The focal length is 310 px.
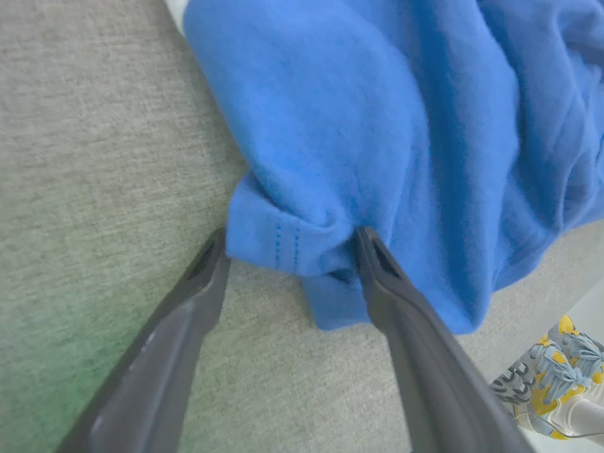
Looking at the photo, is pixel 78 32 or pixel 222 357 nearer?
pixel 78 32

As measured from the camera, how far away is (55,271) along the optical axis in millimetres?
80

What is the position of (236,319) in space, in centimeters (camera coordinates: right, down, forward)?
(-2.3, 3.2, 10.8)

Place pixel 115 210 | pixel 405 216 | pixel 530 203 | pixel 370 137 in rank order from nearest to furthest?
pixel 115 210
pixel 370 137
pixel 405 216
pixel 530 203

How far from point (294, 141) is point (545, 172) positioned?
0.130m

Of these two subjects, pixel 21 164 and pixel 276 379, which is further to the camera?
pixel 276 379

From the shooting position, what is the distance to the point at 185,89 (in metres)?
0.093

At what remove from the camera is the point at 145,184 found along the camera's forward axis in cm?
8.9

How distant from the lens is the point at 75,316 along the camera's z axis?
0.083m

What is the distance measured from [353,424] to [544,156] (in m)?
0.151

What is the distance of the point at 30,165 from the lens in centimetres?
7.6

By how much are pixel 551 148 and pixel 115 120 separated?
178 mm

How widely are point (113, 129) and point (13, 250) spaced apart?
0.042m

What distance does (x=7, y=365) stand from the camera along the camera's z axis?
76 mm

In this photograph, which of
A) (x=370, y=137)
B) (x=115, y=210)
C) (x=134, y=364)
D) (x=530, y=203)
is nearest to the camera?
(x=134, y=364)

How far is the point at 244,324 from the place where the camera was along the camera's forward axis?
0.359 ft

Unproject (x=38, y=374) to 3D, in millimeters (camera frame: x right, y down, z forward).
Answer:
(-73, 41, 80)

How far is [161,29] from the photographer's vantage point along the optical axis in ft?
0.293

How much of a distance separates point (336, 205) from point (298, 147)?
0.024 m

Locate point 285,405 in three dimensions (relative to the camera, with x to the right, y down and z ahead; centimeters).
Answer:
(-0.7, 6.9, 12.2)

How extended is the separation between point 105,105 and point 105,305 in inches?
2.28

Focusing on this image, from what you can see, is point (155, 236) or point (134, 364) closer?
point (134, 364)

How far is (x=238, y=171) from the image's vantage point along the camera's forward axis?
0.335 feet
